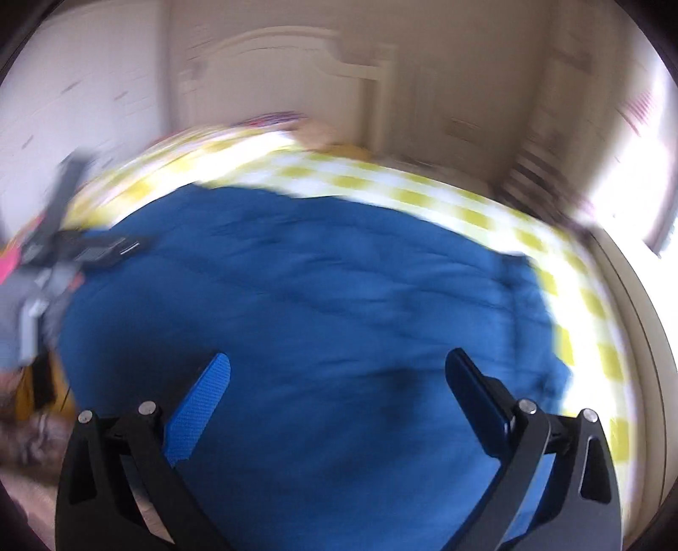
From where the picture was taken, point column 437, row 490 is about 10.3 cm away.
The estimated depth of point column 345, row 358 from the camera is 17.2 cm.
Of point column 220, row 174 and point column 393, row 472, the one in front from the camera's view is point column 393, row 472.
The camera is separated from point column 482, row 401 by 7.4 cm.
The distance of point column 345, row 358 from point column 381, row 402 is about 3.9 cm.
